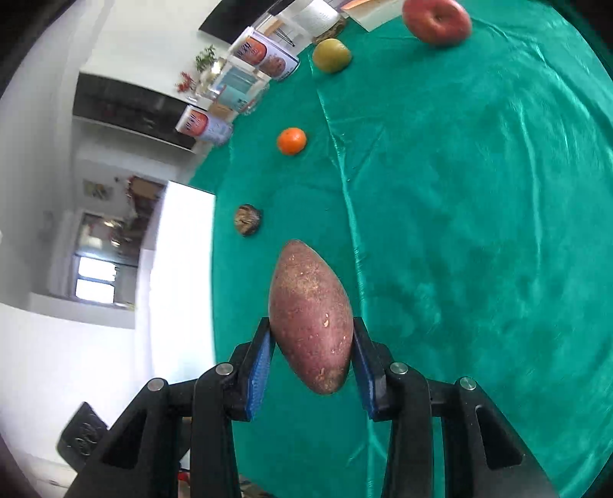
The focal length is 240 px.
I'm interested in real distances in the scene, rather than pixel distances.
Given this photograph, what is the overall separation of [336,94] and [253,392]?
11.31 inches

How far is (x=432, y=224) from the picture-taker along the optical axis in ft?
0.440

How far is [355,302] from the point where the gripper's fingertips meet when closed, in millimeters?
49

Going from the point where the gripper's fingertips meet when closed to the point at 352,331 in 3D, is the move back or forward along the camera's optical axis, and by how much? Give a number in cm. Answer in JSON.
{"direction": "back", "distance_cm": 2.9}

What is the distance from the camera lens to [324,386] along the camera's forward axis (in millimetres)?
87

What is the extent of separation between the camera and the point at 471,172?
4.60 inches

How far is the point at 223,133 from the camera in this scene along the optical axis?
43.3 cm

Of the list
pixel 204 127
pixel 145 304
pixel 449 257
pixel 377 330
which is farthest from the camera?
pixel 145 304

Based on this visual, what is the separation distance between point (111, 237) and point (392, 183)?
18.152 feet

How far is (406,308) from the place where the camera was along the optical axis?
13.8 centimetres

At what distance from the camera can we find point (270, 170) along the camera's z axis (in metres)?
0.283

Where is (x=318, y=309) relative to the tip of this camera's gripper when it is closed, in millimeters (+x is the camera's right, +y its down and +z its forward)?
(3, -18, -35)

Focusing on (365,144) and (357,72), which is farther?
(357,72)

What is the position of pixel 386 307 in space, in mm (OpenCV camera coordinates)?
(50, 29, 148)

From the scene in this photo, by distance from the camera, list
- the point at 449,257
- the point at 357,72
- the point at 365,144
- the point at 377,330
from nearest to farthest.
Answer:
the point at 449,257 → the point at 377,330 → the point at 365,144 → the point at 357,72

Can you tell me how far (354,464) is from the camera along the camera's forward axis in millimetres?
133

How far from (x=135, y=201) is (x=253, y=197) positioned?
4.378 meters

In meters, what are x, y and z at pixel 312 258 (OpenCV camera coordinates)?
(0.001, -0.003, 0.113)

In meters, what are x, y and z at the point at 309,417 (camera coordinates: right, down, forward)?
(0.000, 0.132, 0.174)

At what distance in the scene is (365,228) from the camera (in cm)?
17.1

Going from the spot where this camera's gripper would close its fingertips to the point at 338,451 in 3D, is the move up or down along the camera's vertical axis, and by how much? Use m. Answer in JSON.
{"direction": "down", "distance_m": 0.115}

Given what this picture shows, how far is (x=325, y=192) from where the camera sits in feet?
0.678

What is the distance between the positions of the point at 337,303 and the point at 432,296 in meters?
0.068

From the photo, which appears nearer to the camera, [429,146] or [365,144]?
[429,146]

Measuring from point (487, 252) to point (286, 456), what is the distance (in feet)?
0.818

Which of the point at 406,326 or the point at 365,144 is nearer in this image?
the point at 406,326

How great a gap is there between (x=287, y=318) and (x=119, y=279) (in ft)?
18.541
